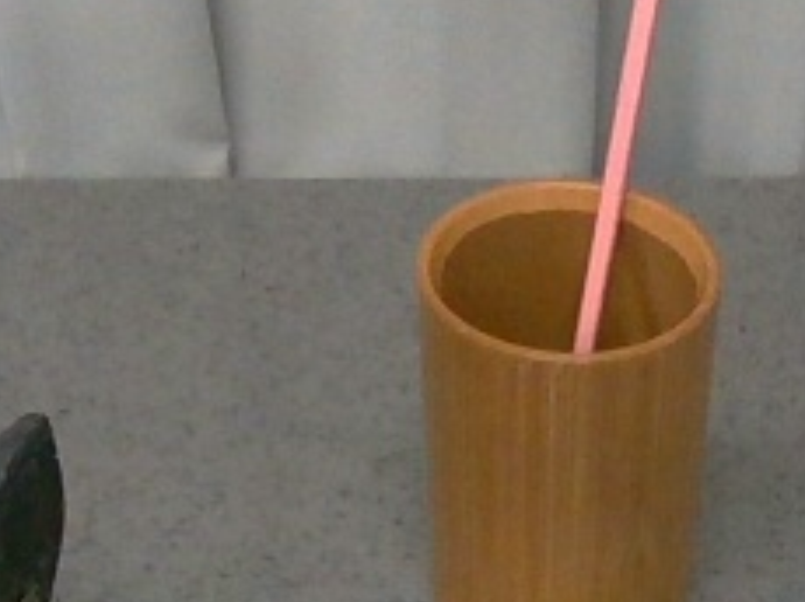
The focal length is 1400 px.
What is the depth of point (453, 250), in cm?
38.9
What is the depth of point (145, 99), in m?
0.636
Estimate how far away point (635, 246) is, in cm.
40.8
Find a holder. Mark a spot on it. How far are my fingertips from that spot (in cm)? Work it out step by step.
Where the fingertips would meet: pixel (600, 452), depth ≈ 10.0 cm
Holder: pixel (568, 491), depth ≈ 36.7 cm
Forward = object depth - fingertip depth = 36.7 - 10.0 = 26.7 cm
Right of the fingertips ≈ 1.2 cm
Down from the fingertips ≈ 7.0 cm
Total distance = √(forward² + right² + down²) = √(26.7² + 1.2² + 7.0²) = 27.6 cm
